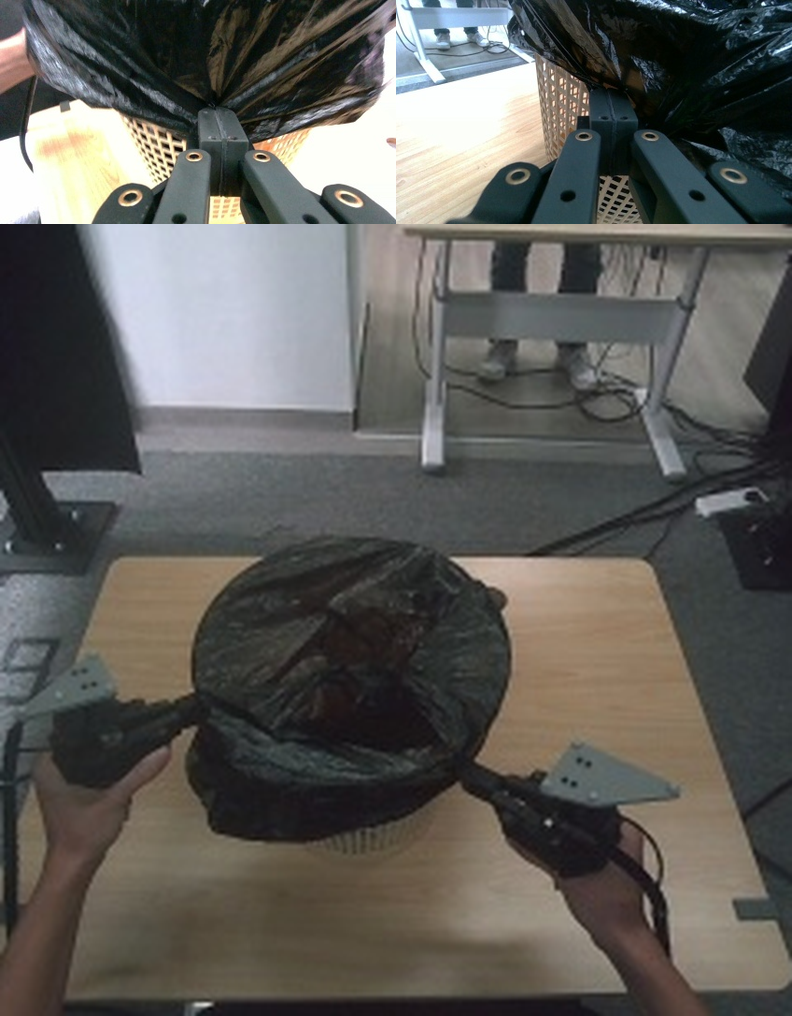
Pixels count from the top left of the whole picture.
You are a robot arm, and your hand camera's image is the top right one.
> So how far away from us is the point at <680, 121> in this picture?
9.9 cm.
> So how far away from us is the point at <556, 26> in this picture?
11.9 cm.
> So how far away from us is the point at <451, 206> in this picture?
24.0 cm.
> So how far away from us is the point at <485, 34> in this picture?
217.1 cm.
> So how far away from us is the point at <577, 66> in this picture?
13.1 cm.
